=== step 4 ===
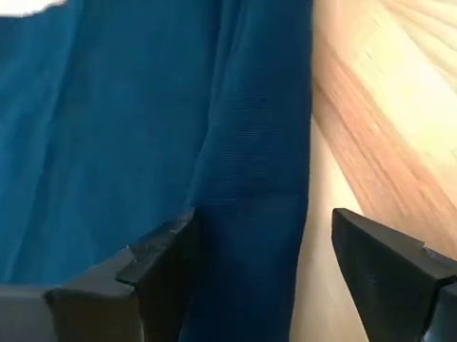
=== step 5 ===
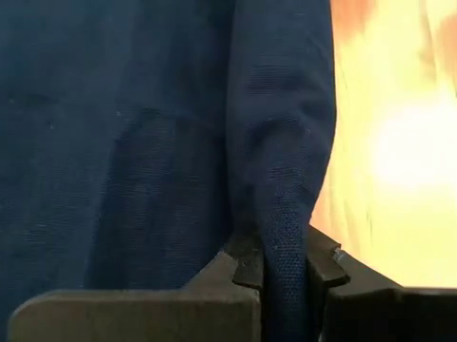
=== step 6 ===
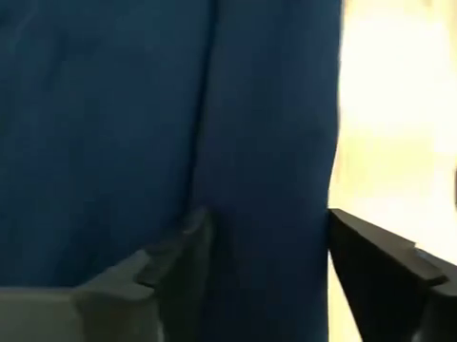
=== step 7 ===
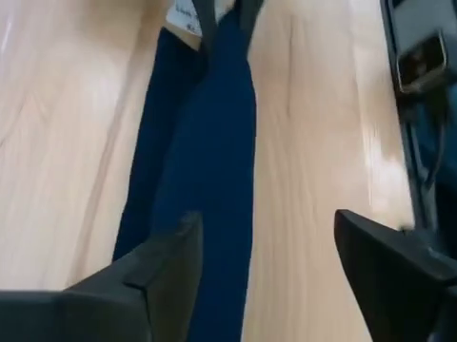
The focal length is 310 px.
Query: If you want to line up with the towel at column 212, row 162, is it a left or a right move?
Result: left
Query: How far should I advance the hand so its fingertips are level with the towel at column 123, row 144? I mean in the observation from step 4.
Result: 73 millimeters
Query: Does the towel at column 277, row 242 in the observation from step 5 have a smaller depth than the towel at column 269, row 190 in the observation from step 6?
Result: yes
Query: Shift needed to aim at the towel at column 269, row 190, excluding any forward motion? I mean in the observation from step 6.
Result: right by 1 millimeter, then up by 13 millimeters
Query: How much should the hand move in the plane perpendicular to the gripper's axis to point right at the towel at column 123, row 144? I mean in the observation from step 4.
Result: left by 76 millimeters, then up by 13 millimeters
